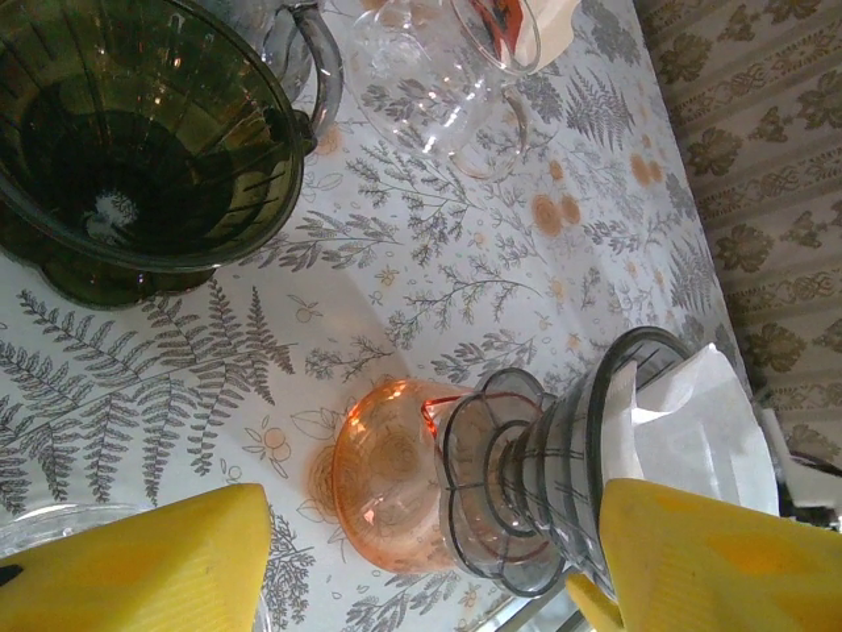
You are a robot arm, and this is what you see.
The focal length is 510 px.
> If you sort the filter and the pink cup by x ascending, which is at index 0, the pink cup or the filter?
The pink cup.
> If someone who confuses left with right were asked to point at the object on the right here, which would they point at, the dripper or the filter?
The dripper.
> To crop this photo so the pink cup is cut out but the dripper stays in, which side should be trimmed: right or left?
Left.
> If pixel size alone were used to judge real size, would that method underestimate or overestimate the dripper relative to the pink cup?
Overestimate.
